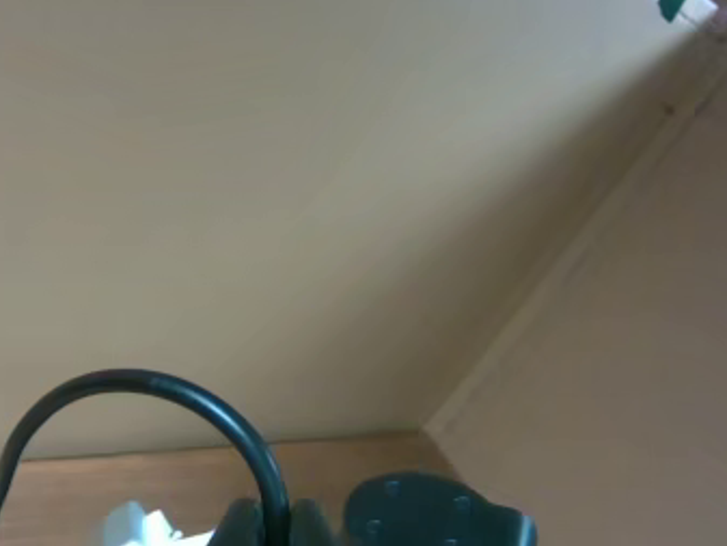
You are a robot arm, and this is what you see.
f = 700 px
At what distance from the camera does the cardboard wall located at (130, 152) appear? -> The cardboard wall located at (130, 152) is at a depth of 609 millimetres.
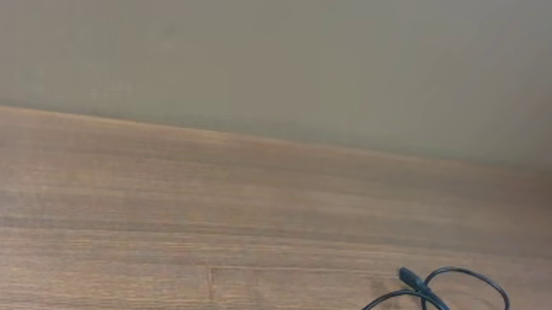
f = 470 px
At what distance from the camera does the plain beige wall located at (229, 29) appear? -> The plain beige wall located at (229, 29) is at a depth of 591 millimetres.
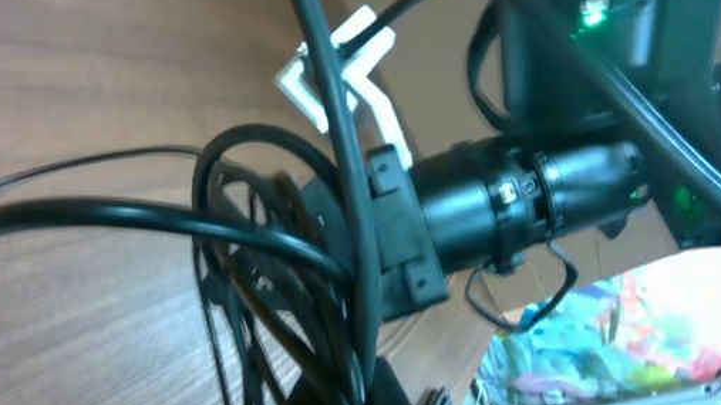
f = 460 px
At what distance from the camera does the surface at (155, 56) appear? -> The surface at (155, 56) is at a depth of 480 millimetres.
